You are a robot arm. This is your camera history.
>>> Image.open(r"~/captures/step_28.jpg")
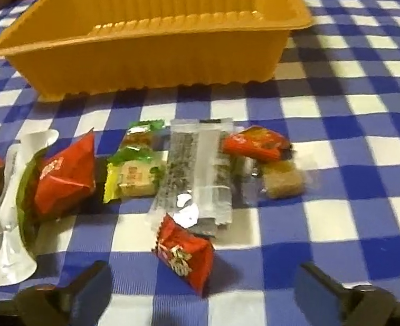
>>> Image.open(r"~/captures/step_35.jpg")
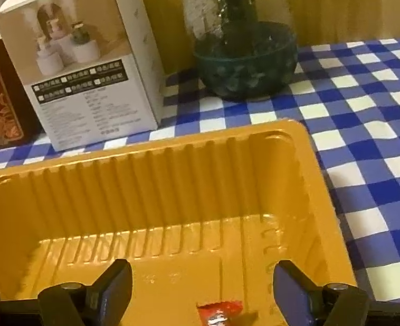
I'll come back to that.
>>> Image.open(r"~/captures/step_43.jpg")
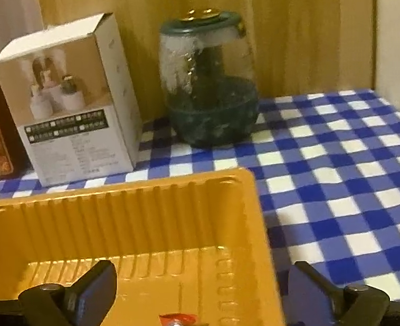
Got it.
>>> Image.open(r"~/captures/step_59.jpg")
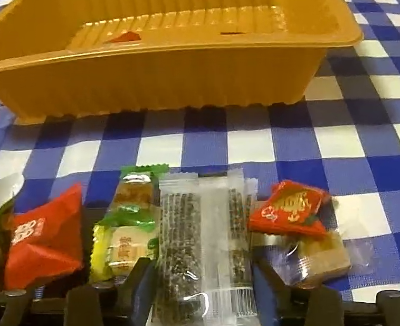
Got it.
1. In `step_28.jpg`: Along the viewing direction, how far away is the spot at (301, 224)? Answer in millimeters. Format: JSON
{"result_mm": 215}
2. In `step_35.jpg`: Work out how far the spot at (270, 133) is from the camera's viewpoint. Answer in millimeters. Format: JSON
{"result_mm": 277}
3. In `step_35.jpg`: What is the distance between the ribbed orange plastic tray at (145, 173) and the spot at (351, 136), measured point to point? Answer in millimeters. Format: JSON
{"result_mm": 200}
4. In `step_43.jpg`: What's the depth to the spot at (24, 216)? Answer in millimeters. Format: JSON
{"result_mm": 358}
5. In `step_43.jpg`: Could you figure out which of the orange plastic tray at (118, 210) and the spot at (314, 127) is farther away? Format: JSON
{"result": "spot at (314, 127)"}
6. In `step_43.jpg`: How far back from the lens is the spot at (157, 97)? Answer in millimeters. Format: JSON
{"result_mm": 596}
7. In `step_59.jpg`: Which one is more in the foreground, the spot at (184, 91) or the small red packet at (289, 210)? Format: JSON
{"result": "small red packet at (289, 210)"}
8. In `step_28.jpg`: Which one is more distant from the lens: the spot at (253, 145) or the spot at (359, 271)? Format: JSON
{"result": "spot at (253, 145)"}
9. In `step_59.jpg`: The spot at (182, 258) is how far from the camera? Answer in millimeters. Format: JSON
{"result_mm": 142}
